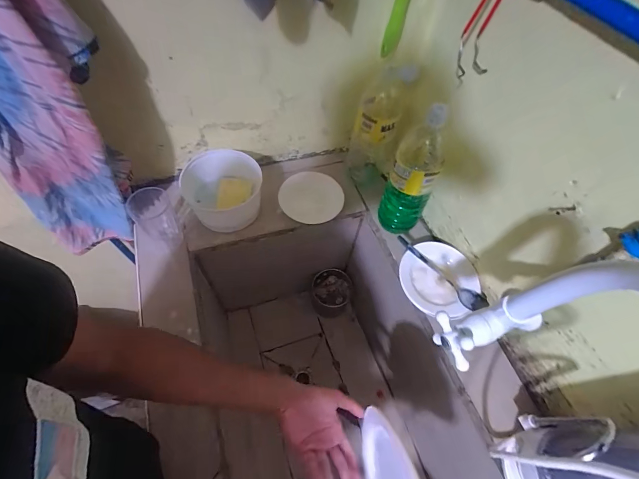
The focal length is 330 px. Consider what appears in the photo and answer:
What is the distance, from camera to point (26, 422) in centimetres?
33.7

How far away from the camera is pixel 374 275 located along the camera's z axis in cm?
81.6

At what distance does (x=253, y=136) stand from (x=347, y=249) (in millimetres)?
378

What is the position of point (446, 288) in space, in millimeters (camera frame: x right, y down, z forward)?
(240, 92, 628)

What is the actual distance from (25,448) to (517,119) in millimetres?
753

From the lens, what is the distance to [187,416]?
2.232 ft

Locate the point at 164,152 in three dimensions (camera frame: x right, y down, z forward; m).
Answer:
(-0.347, -0.194, 0.720)

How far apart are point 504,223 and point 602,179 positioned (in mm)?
164

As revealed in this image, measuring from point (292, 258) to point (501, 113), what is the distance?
1.813 ft

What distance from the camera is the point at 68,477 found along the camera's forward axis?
0.23 meters

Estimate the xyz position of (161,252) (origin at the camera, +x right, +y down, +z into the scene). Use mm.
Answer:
(-335, 27, 686)

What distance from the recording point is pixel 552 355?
1.694 ft

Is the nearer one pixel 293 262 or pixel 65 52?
pixel 65 52

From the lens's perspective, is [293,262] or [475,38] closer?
[475,38]

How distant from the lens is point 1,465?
1.054 feet

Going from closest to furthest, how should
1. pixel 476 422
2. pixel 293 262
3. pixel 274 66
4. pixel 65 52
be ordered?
1. pixel 65 52
2. pixel 476 422
3. pixel 274 66
4. pixel 293 262

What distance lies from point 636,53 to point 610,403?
0.42 meters

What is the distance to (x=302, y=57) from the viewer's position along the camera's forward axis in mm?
697

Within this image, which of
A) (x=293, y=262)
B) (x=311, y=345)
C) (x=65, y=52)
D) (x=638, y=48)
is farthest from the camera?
(x=311, y=345)

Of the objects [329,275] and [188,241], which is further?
[329,275]

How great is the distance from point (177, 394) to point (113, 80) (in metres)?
0.57

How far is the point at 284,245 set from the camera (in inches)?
30.81

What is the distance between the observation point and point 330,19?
571 mm
